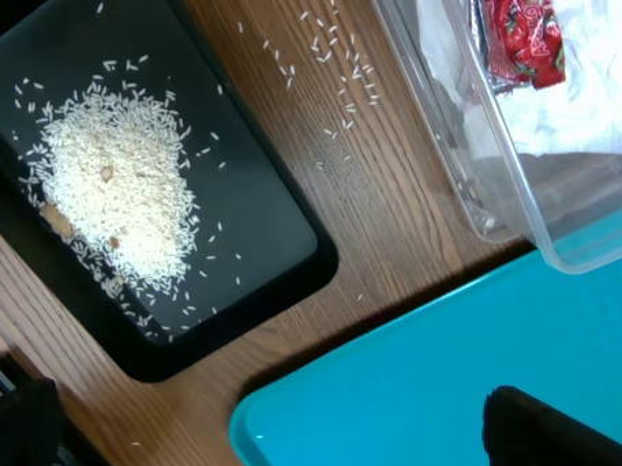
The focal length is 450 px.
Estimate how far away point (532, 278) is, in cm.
36.6
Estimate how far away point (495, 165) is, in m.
0.32
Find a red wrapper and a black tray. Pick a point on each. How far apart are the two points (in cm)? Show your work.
Red wrapper: at (524, 34), depth ≈ 27.2 cm
Black tray: at (6, 41), depth ≈ 29.4 cm
Offset in the image plane ≈ 33.5 cm
Depth offset = 29.4 - 27.2 = 2.2 cm
Total distance = √(offset in the image plane² + depth offset²) = √(33.5² + 2.2²) = 33.6 cm
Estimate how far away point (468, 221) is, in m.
0.35
